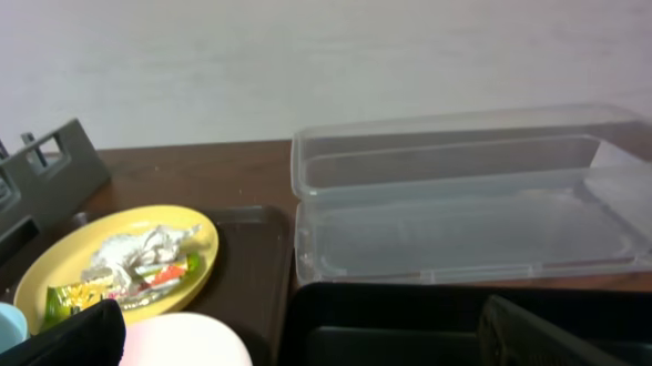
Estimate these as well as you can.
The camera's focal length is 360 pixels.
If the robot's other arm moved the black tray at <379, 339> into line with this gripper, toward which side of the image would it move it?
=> Left
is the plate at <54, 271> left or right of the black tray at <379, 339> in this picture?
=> Left
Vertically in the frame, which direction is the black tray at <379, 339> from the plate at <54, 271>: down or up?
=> Down
